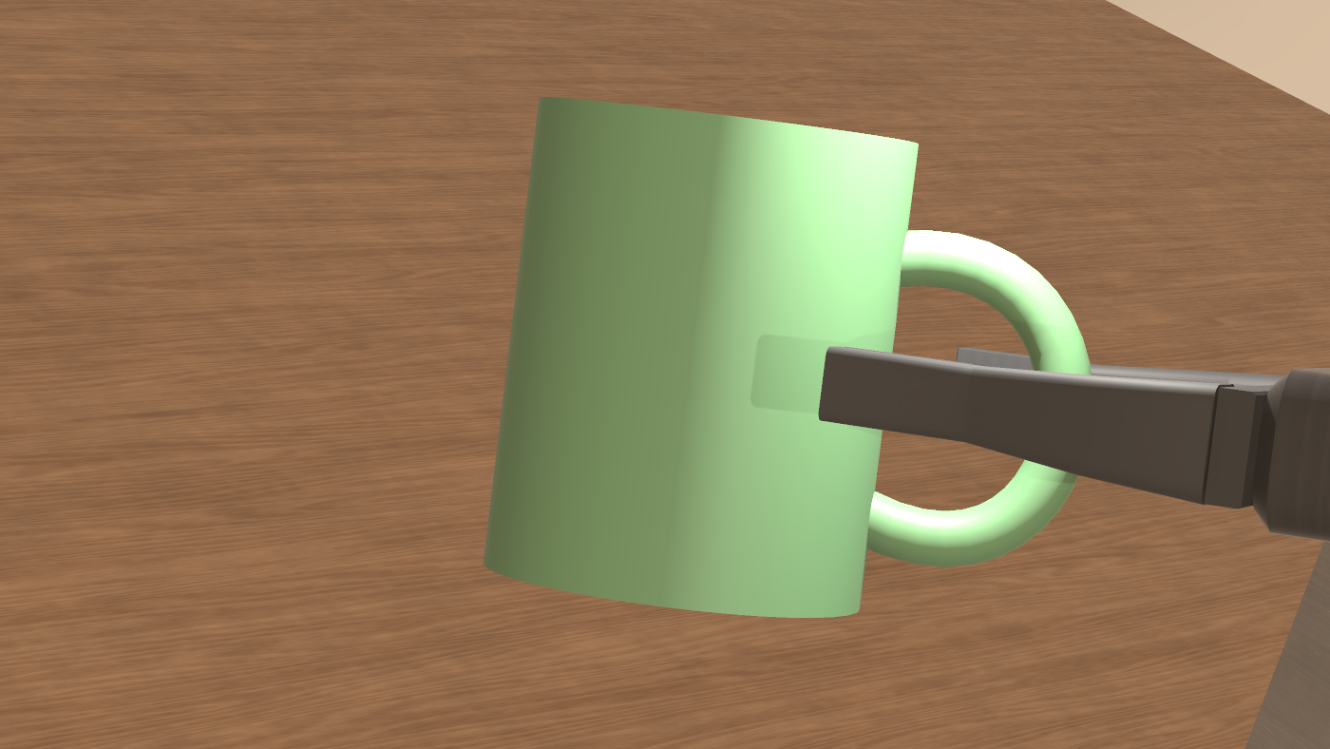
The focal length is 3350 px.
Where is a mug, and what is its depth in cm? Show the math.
Location: (722, 364)
Edges: (769, 616), (827, 128)
Size in pixels = √((827 − 769)² + (616 − 128)²) = 491 px
Physical size ≈ 8.3 cm
Depth = focal length × physical size / size in pixels = 3350 × 8.3 / 491 = 56.6 cm
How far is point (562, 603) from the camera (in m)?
2.913
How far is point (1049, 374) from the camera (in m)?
0.518
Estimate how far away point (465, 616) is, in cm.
283.8
